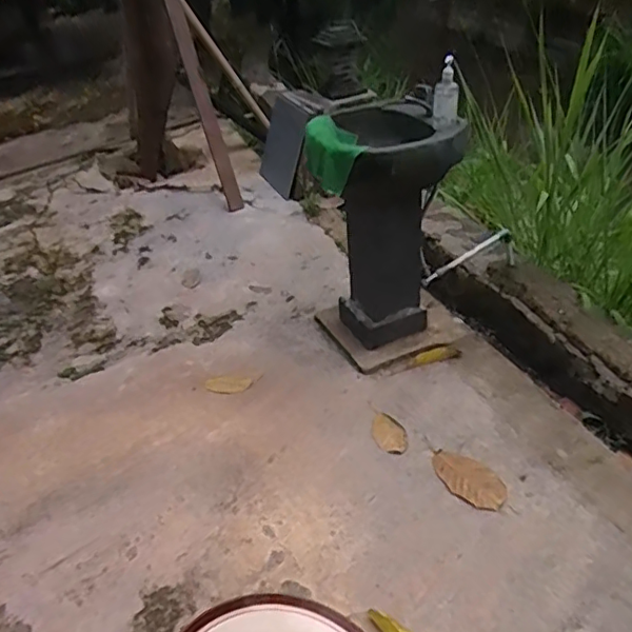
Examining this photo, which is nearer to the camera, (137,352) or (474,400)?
(474,400)

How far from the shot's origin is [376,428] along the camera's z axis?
1.933m

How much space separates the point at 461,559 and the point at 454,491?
22.1cm

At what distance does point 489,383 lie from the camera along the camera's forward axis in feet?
6.674

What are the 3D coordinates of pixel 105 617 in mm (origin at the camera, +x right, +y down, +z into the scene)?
(-528, 759, 1529)

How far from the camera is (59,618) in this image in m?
1.511

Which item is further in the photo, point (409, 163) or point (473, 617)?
point (409, 163)

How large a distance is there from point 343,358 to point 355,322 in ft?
0.468

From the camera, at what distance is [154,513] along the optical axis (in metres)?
1.746

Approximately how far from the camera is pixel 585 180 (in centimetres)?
209.0

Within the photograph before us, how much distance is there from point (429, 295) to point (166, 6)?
1.577m

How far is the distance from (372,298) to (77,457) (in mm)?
1119

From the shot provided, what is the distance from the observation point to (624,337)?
6.341ft

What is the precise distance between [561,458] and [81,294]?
2.052m

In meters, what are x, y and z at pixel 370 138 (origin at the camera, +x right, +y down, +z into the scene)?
(0.169, -0.555, 1.899)

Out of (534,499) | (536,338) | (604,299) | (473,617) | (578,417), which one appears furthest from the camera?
(604,299)

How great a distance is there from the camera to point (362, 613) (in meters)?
1.452

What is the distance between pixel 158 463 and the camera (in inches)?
73.71

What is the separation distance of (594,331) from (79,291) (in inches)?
82.85

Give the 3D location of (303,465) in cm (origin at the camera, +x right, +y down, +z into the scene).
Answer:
(-3.7, 45.6, 186.2)

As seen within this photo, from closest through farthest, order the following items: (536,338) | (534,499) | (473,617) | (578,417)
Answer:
(473,617) → (534,499) → (578,417) → (536,338)

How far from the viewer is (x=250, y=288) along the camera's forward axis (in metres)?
2.567

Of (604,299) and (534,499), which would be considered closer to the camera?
(534,499)
